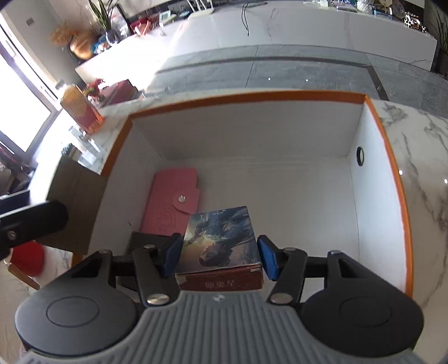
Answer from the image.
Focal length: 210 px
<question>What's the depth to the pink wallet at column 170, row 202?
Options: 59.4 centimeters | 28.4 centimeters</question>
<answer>28.4 centimeters</answer>
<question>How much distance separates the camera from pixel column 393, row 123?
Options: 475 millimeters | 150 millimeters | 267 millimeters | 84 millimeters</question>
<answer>267 millimeters</answer>
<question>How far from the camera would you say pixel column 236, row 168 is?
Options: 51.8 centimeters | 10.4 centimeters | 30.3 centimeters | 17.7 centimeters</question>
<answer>30.3 centimeters</answer>
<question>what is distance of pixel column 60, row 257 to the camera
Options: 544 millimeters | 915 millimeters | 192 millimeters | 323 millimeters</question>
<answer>323 millimeters</answer>
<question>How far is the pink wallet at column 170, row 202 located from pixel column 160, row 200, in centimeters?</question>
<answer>1.9 centimeters</answer>
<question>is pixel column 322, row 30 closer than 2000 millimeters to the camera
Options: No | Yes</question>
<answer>Yes</answer>
